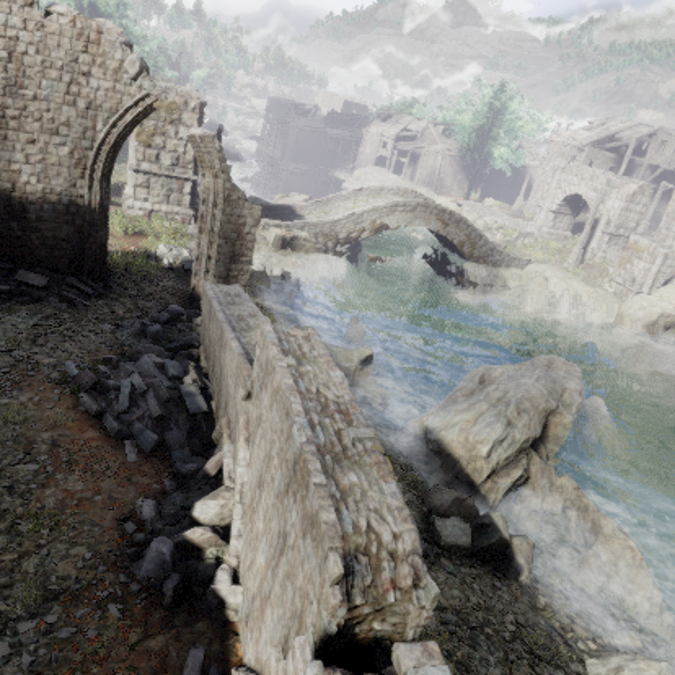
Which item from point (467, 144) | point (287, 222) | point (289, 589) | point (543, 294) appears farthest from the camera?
point (467, 144)

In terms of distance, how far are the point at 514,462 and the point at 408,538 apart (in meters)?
9.15

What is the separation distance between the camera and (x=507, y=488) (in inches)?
473

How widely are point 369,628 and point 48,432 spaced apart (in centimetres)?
707

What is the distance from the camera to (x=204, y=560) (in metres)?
6.83

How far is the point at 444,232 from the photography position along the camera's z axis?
33298 mm

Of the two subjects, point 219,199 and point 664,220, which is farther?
point 664,220

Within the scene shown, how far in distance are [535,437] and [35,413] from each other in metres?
10.8

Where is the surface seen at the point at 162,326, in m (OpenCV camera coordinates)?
(-4.44, -0.29, 13.44)

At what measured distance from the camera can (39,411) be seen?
9438 millimetres

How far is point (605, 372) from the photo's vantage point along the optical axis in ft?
79.7

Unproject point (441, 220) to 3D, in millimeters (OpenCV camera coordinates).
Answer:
(6654, -7475, 32814)

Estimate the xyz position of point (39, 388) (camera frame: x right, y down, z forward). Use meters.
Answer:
(-5.57, 0.95, 10.03)

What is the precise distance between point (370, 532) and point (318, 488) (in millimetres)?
560

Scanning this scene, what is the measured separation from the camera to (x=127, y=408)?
984cm

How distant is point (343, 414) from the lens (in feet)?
18.6

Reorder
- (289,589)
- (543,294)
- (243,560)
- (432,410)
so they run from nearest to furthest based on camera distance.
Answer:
(289,589), (243,560), (432,410), (543,294)

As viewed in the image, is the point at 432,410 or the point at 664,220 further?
the point at 664,220

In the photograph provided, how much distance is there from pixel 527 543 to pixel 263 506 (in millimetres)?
6531

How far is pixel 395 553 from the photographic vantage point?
4.22 meters

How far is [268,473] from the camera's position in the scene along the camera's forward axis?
19.6 ft

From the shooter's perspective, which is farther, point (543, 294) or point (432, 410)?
point (543, 294)

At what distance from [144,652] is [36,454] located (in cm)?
404
